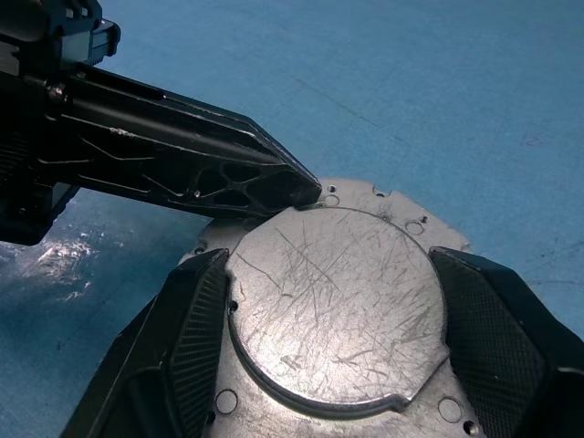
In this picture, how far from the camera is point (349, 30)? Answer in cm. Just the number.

24

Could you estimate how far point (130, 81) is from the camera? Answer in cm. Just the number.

9

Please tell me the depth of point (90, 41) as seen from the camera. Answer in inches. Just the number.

4

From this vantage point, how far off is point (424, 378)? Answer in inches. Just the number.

3

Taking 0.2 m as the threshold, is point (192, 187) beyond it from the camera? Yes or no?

no

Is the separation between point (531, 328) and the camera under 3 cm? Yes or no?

no

